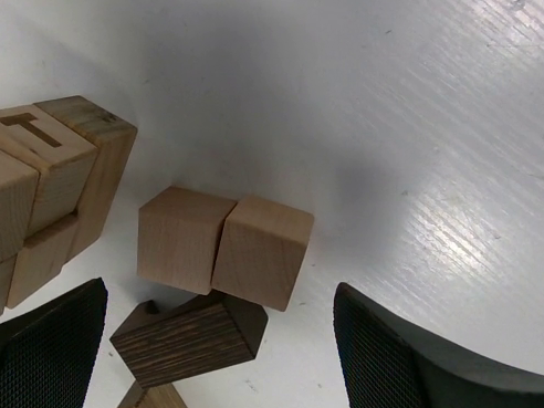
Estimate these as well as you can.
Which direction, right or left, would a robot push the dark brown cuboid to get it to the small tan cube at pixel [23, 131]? Left.
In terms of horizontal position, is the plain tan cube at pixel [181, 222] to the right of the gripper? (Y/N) N.
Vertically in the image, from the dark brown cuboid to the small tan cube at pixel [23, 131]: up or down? Up.
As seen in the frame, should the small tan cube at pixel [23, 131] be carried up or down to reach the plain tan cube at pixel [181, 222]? Down.
